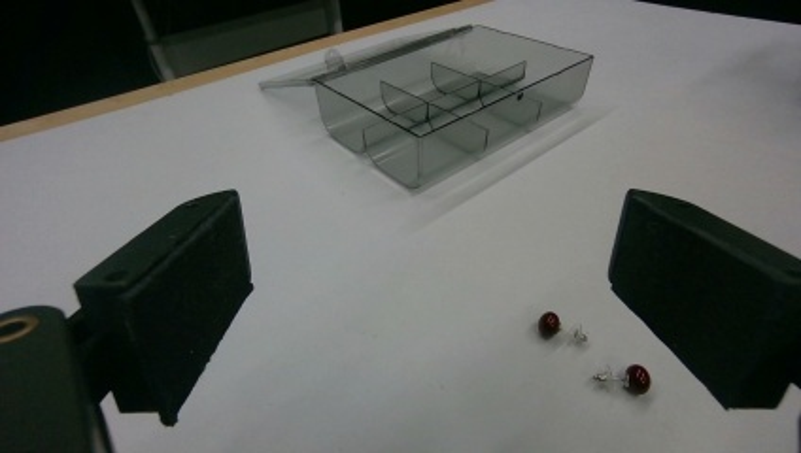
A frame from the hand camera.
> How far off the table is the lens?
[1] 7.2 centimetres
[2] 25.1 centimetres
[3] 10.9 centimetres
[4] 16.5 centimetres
[4]
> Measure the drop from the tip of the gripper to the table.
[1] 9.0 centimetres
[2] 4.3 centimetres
[1]
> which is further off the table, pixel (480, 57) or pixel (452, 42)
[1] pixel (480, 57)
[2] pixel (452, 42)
[2]
